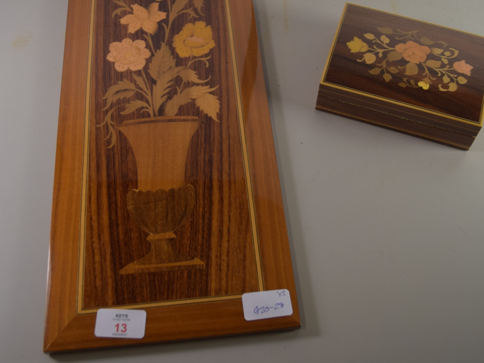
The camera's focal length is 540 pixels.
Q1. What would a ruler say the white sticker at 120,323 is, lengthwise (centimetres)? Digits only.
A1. 3.8

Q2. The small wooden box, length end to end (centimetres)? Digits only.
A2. 15.5

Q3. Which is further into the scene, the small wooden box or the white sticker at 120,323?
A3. small wooden box

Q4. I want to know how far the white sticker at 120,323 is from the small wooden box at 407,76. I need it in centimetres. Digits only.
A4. 33.7

